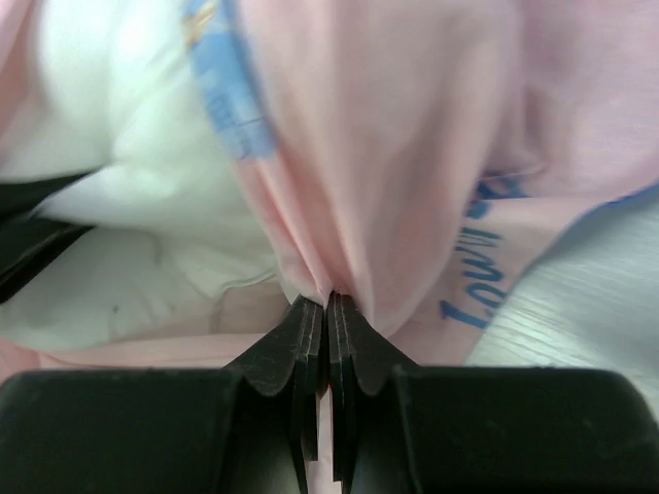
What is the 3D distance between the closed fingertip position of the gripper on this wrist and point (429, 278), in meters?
0.053

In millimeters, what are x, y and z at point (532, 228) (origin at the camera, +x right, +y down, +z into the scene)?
(81, -9, 157)

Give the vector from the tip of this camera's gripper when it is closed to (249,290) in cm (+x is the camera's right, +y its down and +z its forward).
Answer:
(-3.5, 0.0, 4.7)

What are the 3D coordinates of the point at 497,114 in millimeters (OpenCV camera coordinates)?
(67, -54, 156)

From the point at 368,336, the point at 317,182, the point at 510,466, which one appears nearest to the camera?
the point at 510,466

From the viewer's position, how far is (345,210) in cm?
14.0

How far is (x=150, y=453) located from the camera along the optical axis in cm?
2.8

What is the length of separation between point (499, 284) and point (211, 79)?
0.143 meters

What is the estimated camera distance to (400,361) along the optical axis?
8.1 cm

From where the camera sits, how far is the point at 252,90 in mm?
127

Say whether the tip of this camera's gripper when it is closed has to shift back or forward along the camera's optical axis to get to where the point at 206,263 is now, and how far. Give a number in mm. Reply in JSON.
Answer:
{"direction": "forward", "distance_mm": 44}

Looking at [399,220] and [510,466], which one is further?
[399,220]

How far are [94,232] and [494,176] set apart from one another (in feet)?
0.598

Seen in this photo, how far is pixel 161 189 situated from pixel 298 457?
0.125m

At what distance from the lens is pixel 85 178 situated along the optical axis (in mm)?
154

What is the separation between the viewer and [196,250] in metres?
0.191

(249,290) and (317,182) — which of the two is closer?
(317,182)

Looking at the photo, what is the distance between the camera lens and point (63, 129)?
175mm

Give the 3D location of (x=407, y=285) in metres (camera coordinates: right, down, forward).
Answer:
(0.034, 0.014, 0.171)

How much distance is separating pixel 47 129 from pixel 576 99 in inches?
8.85

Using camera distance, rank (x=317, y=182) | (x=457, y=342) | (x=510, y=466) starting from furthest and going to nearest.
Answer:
(x=457, y=342)
(x=317, y=182)
(x=510, y=466)

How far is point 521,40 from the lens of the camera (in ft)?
0.511

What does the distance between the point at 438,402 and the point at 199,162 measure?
141mm

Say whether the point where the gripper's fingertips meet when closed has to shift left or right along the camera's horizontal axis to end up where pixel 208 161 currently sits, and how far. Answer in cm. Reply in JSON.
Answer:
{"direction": "left", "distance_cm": 4.2}

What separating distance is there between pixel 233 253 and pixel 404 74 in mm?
106

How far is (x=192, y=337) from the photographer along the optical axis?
207mm
